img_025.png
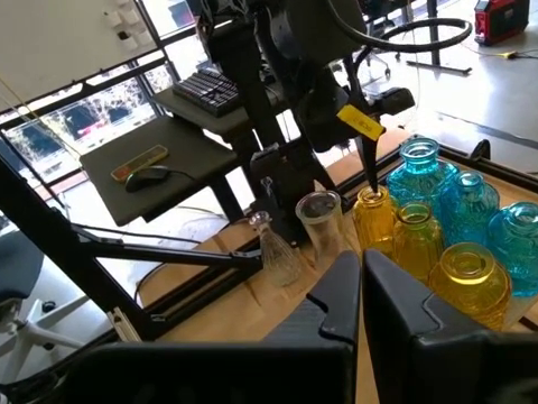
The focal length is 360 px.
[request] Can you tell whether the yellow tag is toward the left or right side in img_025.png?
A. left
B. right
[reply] B. right
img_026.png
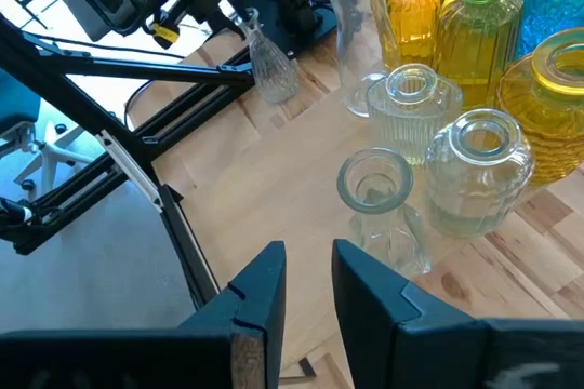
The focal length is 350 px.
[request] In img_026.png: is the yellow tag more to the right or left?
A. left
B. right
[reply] A. left
